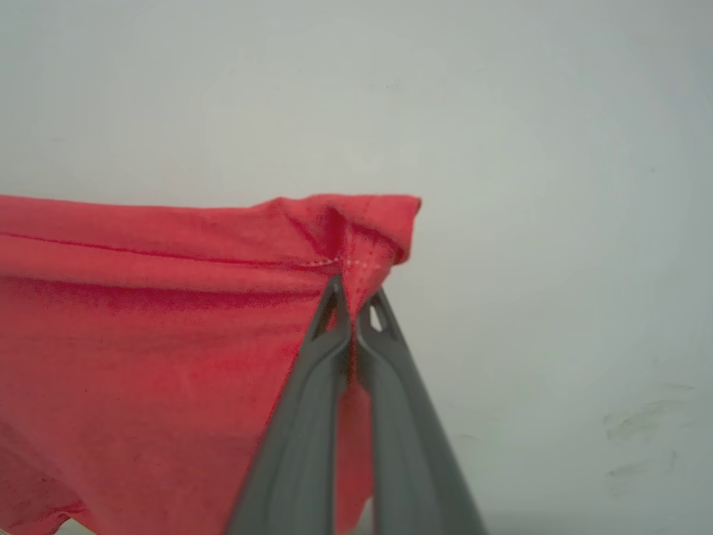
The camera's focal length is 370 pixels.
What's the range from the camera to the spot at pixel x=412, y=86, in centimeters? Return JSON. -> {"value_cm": 32.5}
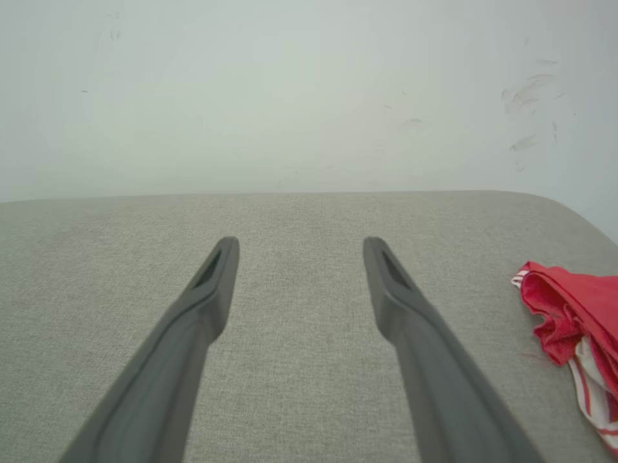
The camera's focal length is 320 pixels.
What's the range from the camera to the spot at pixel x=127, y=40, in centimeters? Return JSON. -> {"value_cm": 54.9}
